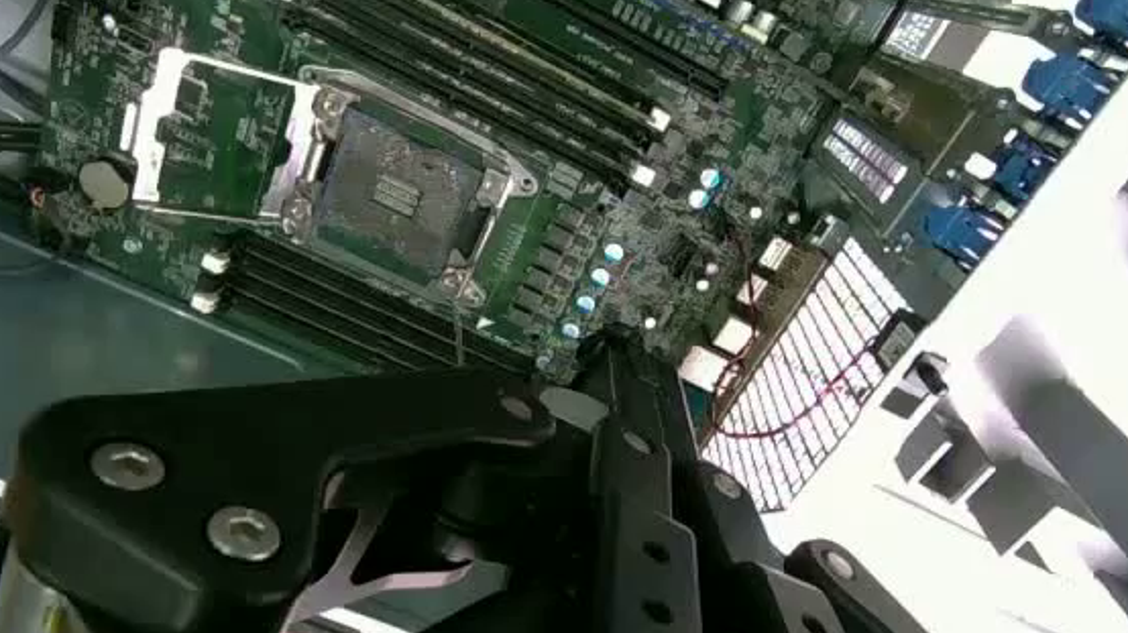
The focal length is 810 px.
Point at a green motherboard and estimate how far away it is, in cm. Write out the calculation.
Pixel: (371, 157)
Edges: (43, 167), (801, 167)
Size in pixels = 801 − 43 = 758 px
Actual size ≈ 31.8 cm
Depth = focal length × actual size ÷ size in pixels = 810 × 31.8 ÷ 758 = 34.0 cm
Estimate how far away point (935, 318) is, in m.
0.201
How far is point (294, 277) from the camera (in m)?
0.358
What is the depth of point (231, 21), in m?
0.307
